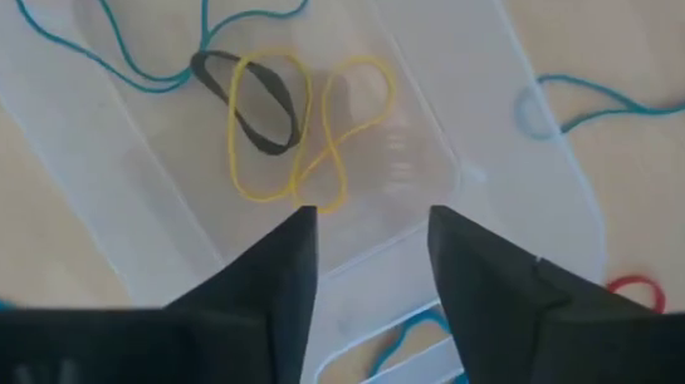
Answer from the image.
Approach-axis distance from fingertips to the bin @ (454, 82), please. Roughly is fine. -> 3 in
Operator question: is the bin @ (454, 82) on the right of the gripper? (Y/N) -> Y
